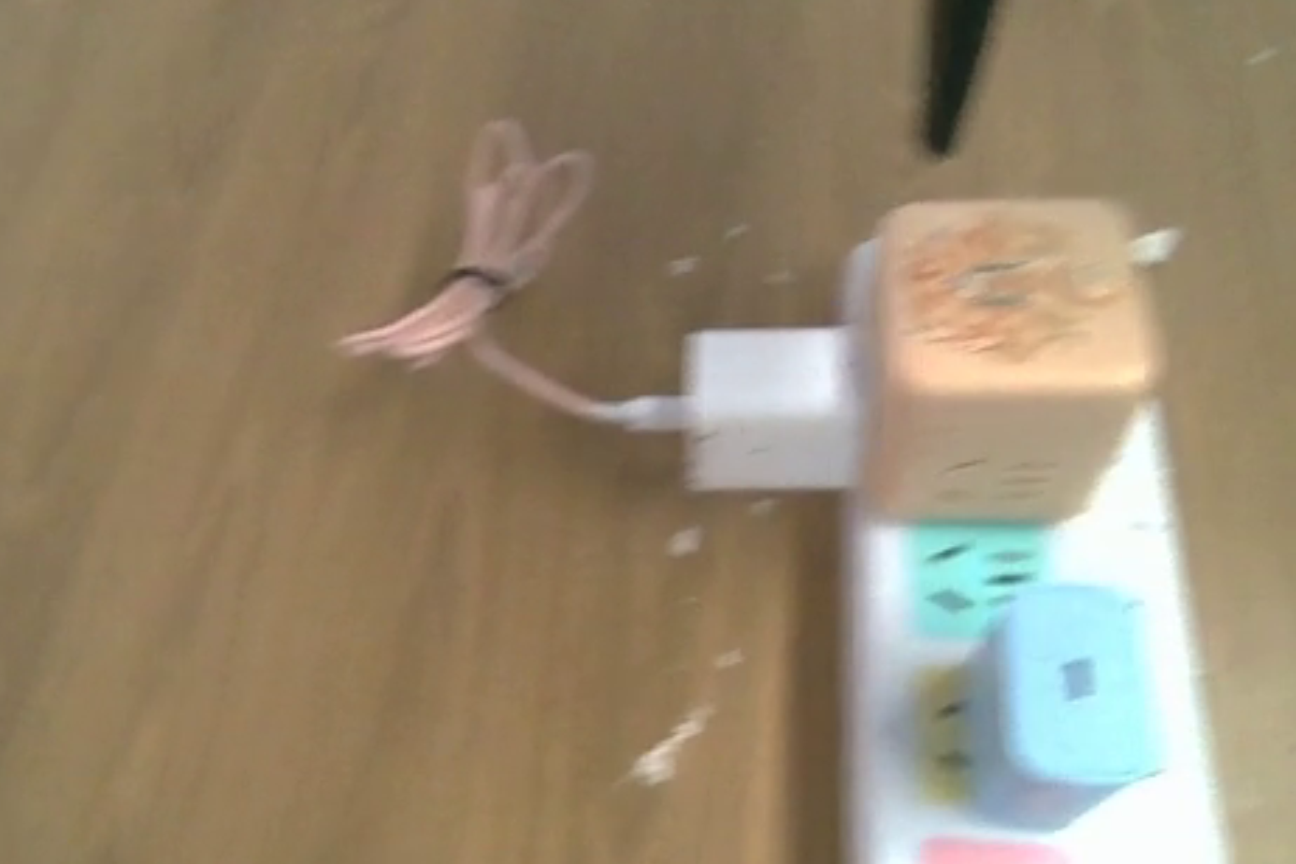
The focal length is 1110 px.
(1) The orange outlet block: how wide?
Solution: approx. 5.8 cm
